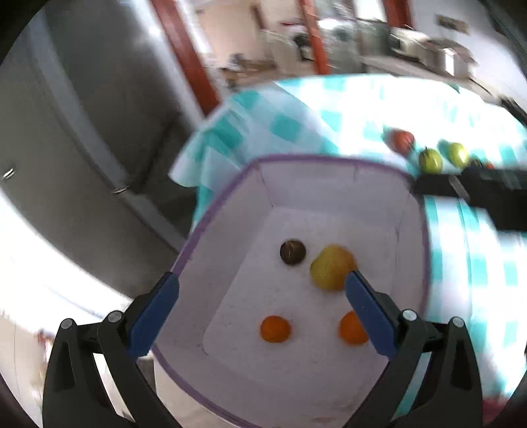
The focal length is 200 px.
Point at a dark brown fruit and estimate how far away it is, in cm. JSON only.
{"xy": [291, 250], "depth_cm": 30.2}
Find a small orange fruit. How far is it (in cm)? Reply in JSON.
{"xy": [275, 329], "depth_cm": 22.8}
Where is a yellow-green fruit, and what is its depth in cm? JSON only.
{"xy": [335, 262], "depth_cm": 23.9}
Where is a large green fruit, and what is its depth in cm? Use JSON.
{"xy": [430, 161], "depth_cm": 30.9}
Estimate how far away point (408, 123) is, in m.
0.37
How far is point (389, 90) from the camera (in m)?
0.35
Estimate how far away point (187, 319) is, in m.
0.23
